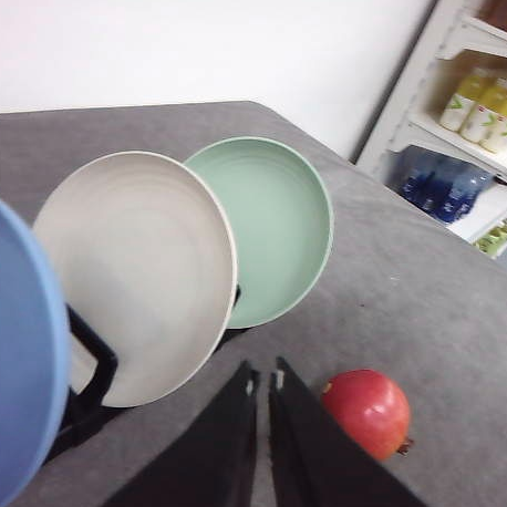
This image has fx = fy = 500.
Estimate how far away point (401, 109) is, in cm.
147.2
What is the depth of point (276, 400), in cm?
10.3
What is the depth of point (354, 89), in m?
1.380
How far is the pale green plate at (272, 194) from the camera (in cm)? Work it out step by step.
Physical size ≈ 18.5 cm
Edge pixels: (245, 138), (290, 307)
Size in the image = √((290 - 245)² + (307 - 138)²) = 175 px
Distance from the camera = focal length × physical size / size in the image = 500 × 18.5 / 175 = 52.9 cm
